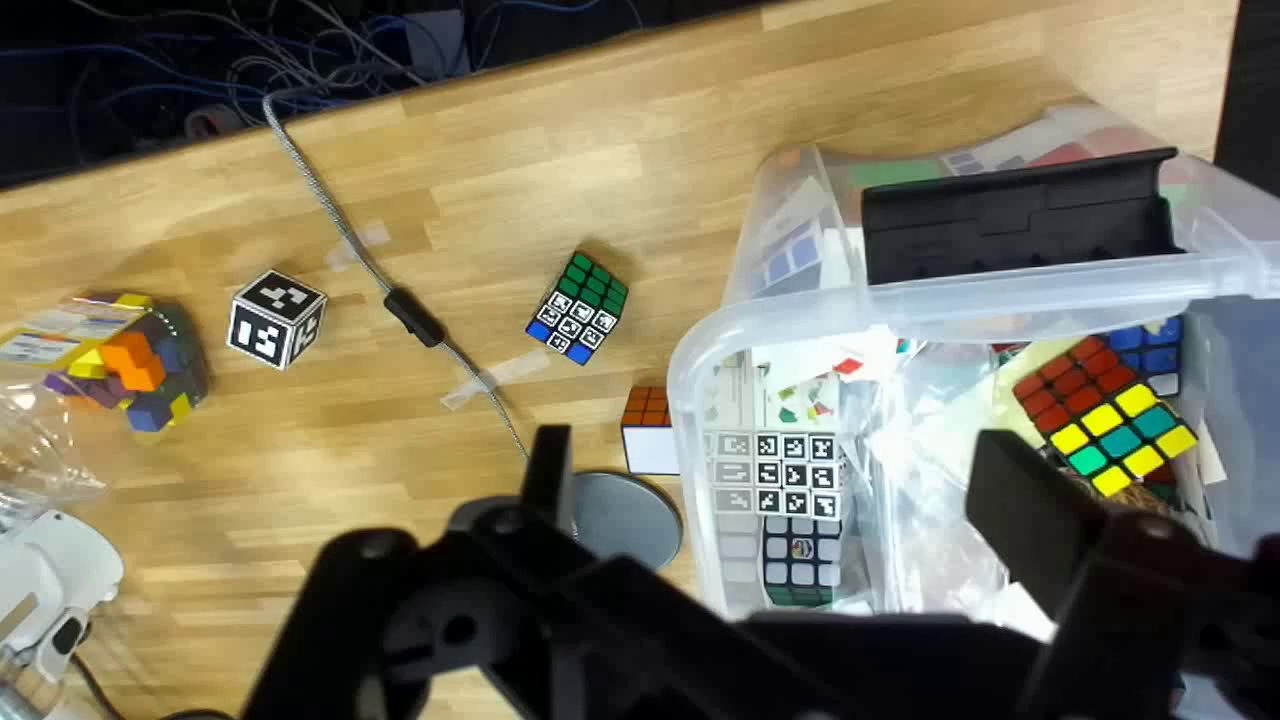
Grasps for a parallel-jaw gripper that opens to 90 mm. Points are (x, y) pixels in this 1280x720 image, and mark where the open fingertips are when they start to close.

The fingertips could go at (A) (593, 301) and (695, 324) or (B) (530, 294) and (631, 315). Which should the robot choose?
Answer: B

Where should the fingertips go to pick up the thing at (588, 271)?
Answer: [[539, 279], [620, 332]]

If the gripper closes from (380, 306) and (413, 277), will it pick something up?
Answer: Yes

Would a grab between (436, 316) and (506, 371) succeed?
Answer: No

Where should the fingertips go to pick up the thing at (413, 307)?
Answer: [[379, 287], [453, 343]]

